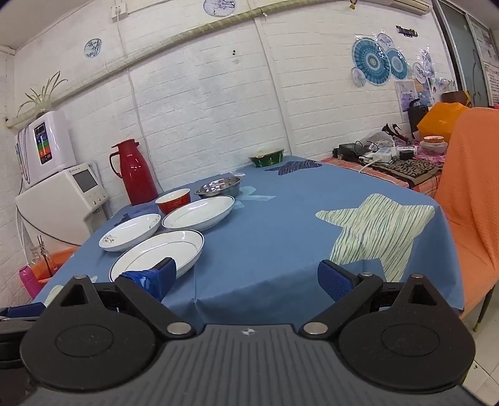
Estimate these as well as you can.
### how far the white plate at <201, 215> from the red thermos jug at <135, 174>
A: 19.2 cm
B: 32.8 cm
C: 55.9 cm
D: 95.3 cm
C

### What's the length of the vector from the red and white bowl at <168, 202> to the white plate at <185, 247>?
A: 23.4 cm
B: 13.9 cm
A

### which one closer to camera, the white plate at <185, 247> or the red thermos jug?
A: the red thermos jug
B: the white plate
B

